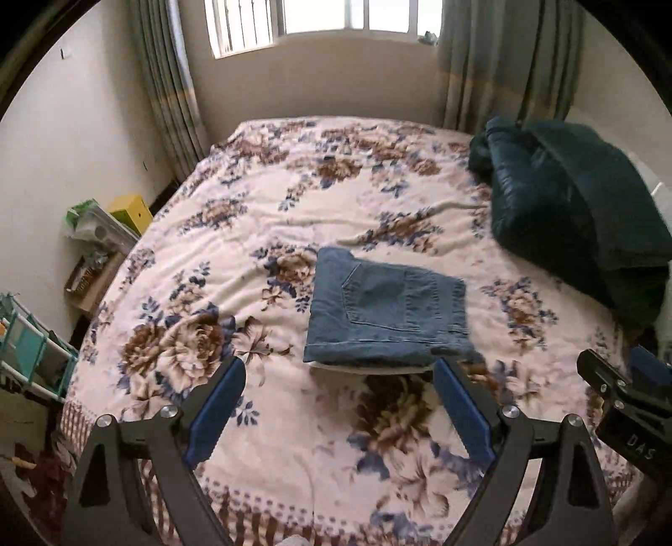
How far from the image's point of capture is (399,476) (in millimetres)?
333

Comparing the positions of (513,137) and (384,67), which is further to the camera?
(384,67)

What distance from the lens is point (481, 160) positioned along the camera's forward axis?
2.597 ft

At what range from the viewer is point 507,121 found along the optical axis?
0.711m

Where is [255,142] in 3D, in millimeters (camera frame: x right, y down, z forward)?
(-392, -675, 1046)

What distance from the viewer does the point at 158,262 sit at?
2.082ft

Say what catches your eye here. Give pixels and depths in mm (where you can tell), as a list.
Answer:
- floral bed cover (260, 218): 706 mm
- dark green duvet (575, 213)
- blue denim pants (387, 311): 444 mm

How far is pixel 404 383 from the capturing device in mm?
437

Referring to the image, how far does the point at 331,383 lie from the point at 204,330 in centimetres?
29.4

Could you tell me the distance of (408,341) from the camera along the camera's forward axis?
0.390 metres

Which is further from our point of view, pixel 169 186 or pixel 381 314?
pixel 169 186

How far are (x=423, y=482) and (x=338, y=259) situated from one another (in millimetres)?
446

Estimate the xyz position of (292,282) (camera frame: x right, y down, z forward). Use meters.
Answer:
(-0.101, -0.005, 0.568)

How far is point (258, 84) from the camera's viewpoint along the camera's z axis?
4.040 feet

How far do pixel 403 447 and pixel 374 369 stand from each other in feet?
0.498

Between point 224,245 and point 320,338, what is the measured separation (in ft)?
1.393

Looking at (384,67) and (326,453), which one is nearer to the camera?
(326,453)

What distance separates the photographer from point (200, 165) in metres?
1.045
